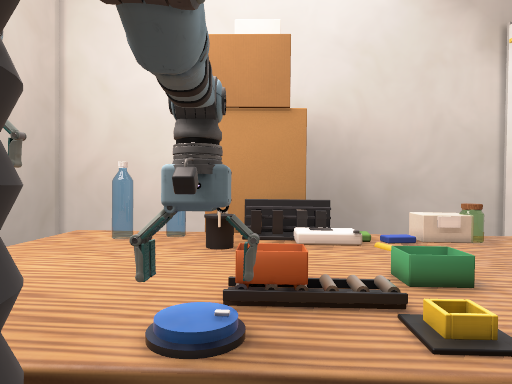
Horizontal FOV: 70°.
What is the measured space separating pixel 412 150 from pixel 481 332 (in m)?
1.937

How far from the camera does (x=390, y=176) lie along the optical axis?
7.304 ft

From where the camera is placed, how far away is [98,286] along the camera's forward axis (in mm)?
705

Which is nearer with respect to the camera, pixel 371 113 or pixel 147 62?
pixel 147 62

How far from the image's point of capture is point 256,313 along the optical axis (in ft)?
1.856

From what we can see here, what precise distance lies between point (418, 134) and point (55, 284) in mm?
2113

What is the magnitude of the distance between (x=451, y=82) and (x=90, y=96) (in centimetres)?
223.0

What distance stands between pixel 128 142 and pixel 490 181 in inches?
88.28

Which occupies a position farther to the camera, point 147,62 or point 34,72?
point 34,72

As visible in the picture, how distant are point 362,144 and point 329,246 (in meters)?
1.205

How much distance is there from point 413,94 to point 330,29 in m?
0.644

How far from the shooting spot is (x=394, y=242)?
1266 mm

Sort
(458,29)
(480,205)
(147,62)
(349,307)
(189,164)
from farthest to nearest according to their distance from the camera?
(458,29)
(480,205)
(349,307)
(189,164)
(147,62)

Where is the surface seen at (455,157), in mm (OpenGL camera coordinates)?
(1217, 210, -2211)

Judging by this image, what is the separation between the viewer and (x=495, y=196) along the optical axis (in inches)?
86.91

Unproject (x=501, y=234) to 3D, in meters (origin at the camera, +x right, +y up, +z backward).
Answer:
(1.497, -0.259, -2.210)

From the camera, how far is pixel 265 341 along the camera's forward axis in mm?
465

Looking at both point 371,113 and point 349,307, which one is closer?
point 349,307

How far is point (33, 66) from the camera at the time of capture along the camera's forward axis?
2.034 metres

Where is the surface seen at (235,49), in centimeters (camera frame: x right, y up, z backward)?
(-8.4, 58.4, -148.7)

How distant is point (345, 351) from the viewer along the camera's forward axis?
1.440 ft

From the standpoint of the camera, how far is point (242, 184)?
1506 mm

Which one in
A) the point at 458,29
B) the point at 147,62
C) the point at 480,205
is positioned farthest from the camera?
the point at 458,29
